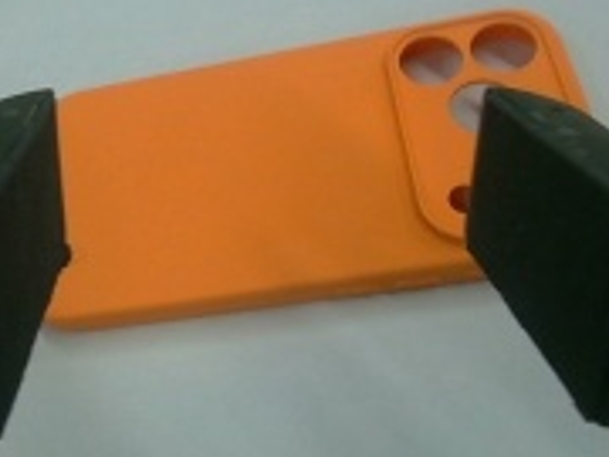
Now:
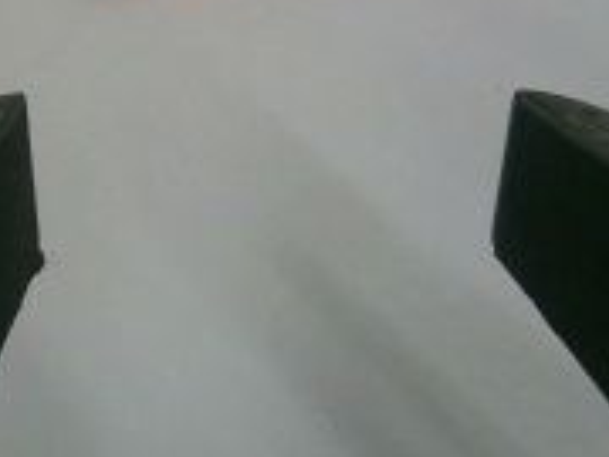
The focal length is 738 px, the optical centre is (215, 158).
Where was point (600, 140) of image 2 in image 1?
on the gripper
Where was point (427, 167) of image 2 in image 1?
out of view
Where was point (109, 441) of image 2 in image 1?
out of view
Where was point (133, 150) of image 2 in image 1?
out of view
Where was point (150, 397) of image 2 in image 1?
out of view
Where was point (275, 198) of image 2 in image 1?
out of view
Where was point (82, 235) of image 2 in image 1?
out of view
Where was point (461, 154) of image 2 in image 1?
out of view
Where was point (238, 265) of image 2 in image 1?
out of view
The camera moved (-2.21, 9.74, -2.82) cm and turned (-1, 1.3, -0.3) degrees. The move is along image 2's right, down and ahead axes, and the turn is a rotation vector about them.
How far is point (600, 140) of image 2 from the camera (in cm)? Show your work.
Match in image 1: it moves with the camera, so can't triangulate
Estimated depth ≈ 8.4 cm
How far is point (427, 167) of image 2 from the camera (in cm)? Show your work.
Match in image 1: out of view, so can't triangulate
Estimated depth ≈ 17.1 cm
